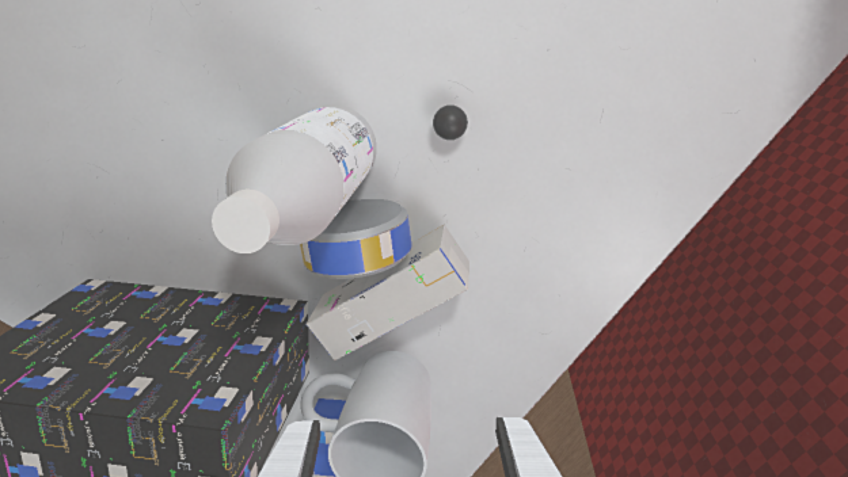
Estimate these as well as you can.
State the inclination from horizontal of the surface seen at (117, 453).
around 0°
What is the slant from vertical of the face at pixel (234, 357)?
around 0°
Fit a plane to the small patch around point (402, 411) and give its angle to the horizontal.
around 89°
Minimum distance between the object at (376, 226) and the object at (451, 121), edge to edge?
around 6.1cm
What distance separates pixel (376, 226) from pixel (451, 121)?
around 9.6cm
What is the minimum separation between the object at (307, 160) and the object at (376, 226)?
around 1.2cm
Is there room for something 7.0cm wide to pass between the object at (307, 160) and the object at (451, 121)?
no
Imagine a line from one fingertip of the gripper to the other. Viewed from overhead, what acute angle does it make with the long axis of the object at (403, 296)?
around 34°
